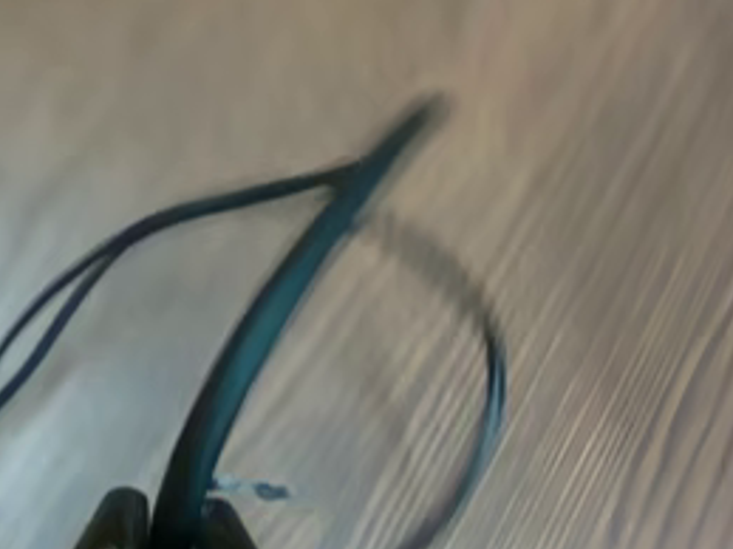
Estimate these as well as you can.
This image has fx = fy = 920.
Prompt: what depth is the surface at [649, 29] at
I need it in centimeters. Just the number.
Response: 46.9

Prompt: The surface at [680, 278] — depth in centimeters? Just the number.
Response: 43.6

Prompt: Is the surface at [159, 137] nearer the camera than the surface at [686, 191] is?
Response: yes

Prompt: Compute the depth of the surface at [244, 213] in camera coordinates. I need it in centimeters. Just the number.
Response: 38.5

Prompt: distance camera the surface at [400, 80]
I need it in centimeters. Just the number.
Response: 42.3

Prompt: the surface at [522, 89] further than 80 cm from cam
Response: no

